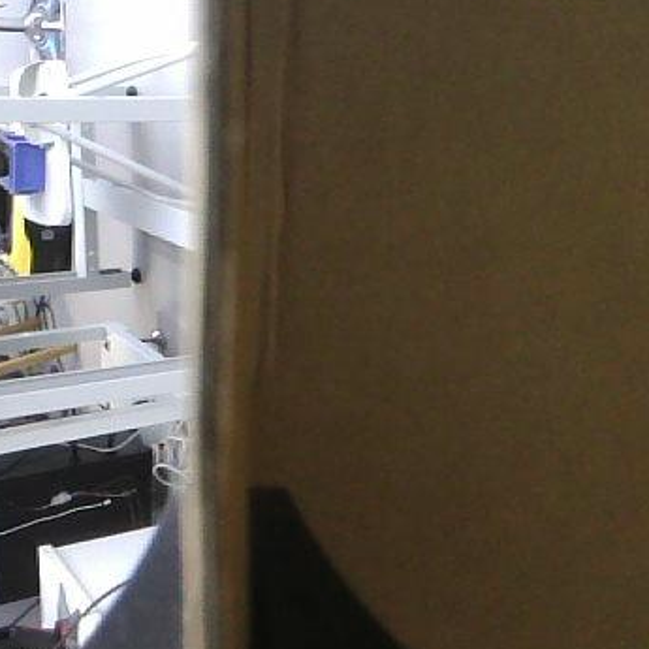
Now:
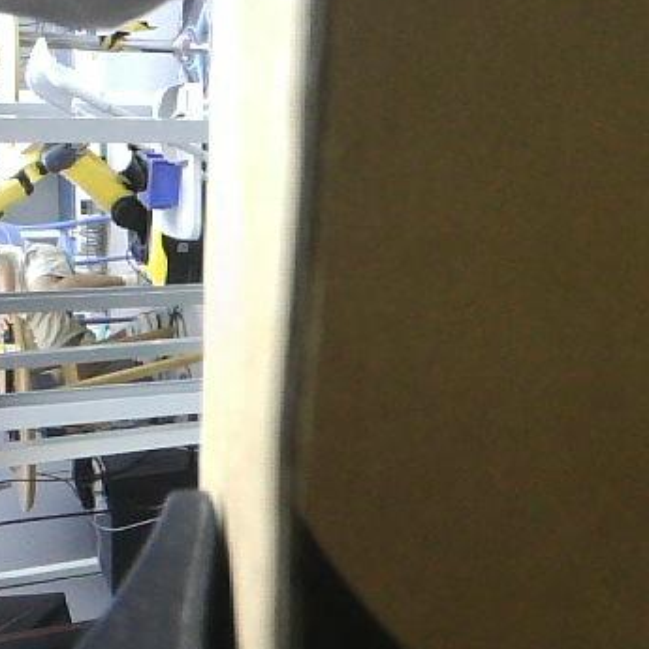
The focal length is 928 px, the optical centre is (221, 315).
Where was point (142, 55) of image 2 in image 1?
out of view
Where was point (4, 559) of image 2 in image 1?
out of view
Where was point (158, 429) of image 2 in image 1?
[35, 427]
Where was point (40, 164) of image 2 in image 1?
out of view
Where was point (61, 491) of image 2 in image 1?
out of view
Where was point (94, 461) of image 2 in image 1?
out of view
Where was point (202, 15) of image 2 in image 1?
out of view
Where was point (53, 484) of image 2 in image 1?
out of view
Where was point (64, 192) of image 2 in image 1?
out of view
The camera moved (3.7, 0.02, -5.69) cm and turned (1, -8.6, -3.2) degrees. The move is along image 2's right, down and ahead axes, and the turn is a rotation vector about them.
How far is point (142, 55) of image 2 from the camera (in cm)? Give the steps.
Same point in image 1: out of view, so can't triangulate
Estimated depth: about 350.6 cm
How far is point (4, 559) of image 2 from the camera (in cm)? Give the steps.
Same point in image 1: out of view, so can't triangulate
Estimated depth: about 232.2 cm
